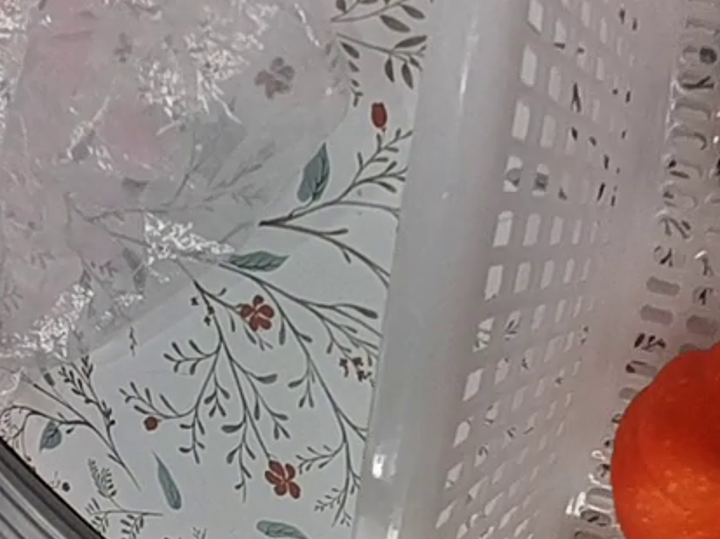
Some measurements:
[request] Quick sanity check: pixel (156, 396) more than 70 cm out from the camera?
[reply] Nope.
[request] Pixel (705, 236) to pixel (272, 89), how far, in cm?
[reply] 16.9 cm.
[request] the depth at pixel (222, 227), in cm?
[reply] 24.6 cm.
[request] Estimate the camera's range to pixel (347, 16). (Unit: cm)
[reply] 21.3 cm.
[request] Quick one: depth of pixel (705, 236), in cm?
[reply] 17.0 cm.
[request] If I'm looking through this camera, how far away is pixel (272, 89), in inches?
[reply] 9.0 in.
